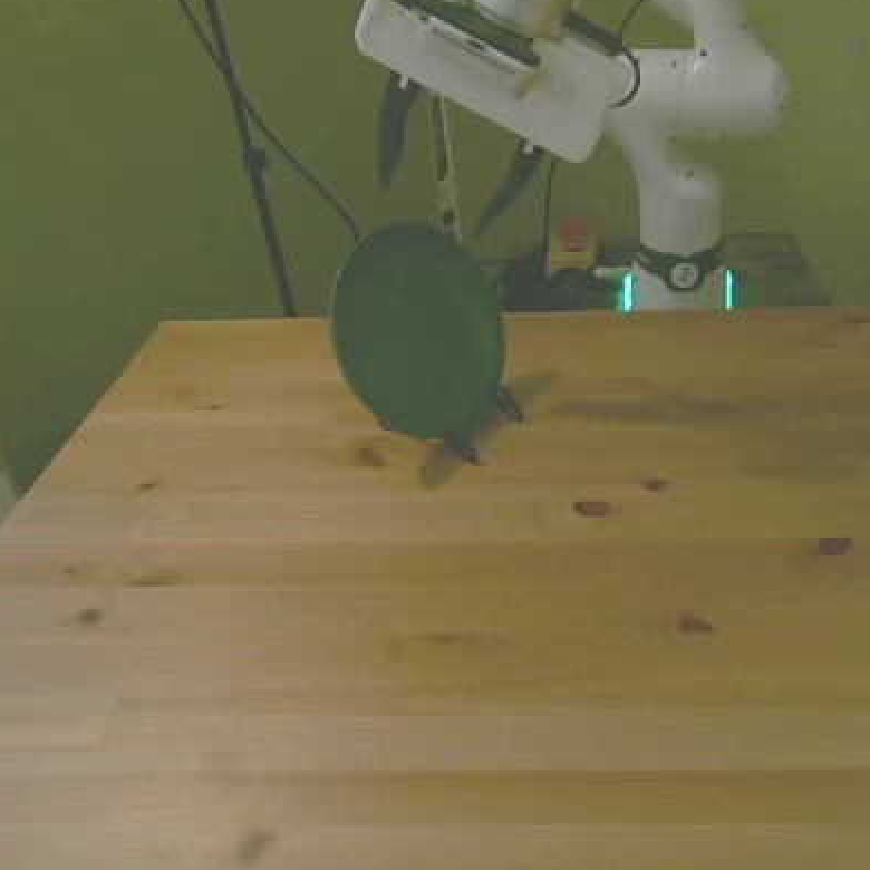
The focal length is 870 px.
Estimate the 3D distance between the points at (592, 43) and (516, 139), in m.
0.091
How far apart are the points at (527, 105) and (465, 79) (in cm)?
5.1
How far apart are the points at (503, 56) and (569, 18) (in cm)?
5.5
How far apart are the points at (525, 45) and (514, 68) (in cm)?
2.1
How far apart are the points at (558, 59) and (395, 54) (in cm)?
12.4
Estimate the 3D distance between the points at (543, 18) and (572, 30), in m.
0.035
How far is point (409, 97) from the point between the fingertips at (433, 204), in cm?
9.1
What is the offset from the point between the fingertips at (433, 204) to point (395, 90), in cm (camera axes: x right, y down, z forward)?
-2.2, -7.7, -5.4
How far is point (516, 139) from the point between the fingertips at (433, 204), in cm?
9.7
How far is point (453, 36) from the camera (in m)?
0.634
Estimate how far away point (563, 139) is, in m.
0.654
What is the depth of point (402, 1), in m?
0.627
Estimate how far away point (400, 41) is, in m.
0.641
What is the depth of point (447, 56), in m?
0.640
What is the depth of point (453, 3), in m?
0.611
